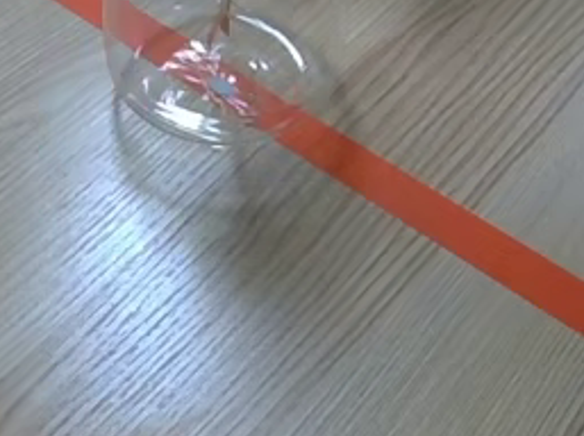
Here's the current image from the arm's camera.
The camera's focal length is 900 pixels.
The scene depth at the surface at <35, 146> is thirty-four centimetres.
From the viewpoint of this photo, the surface at <421, 357> is thirty centimetres away.
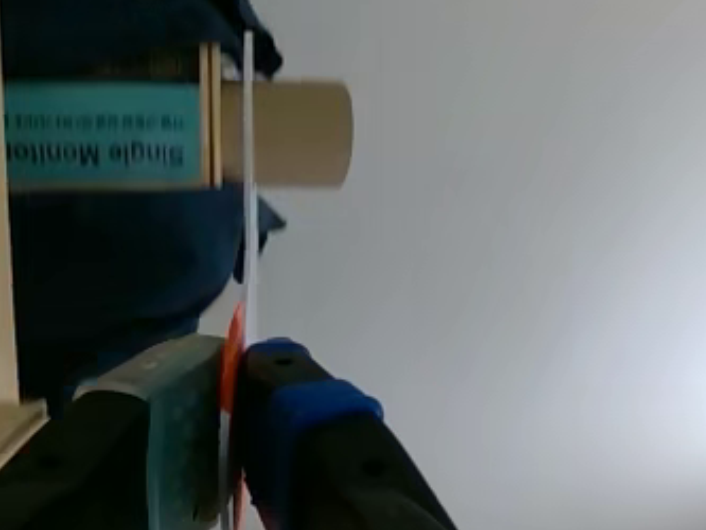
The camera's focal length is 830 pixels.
The scene depth at the surface at <571, 96> is one hundred twelve centimetres.
From the viewpoint of this photo, the surface at <507, 155> is one hundred twenty centimetres away.
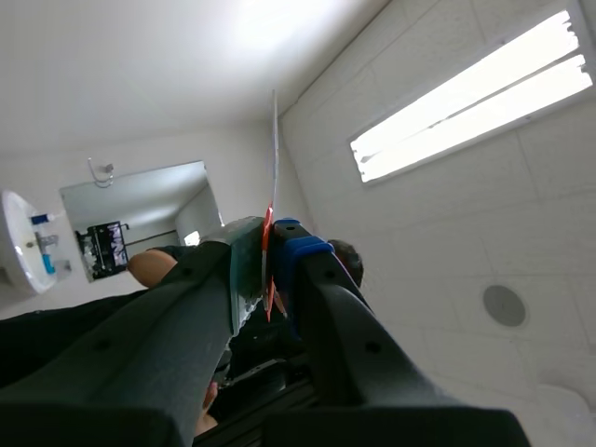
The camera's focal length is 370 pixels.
The scene depth at the surface at <413, 298> is two hundred sixteen centimetres.
From the viewpoint of this photo, the surface at <199, 283> is eight centimetres away.
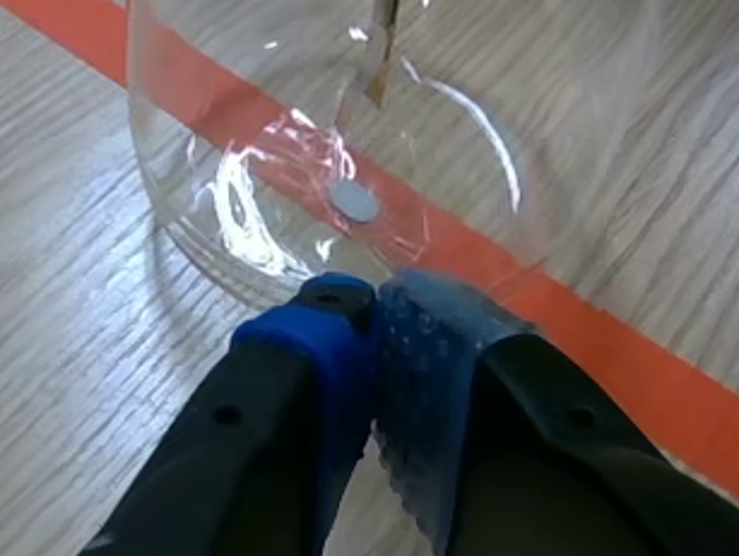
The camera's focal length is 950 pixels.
The scene depth at the surface at <550, 256> is twenty-one centimetres.
From the viewpoint of this photo, the surface at <251, 383> is ten centimetres away.
